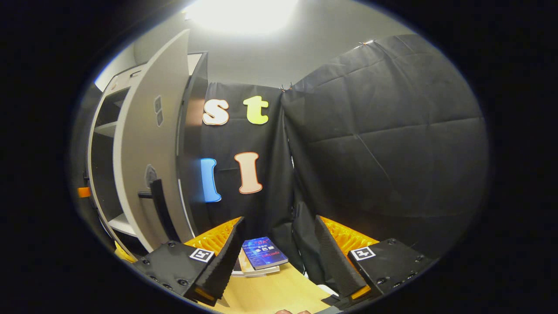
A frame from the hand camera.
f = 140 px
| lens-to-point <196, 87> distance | 0.331 m. |
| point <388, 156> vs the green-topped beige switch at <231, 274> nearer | No green-topped beige switch in this image. |
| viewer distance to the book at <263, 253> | 0.509 m. |
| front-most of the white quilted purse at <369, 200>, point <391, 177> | Not visible. |
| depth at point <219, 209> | 0.762 m. |
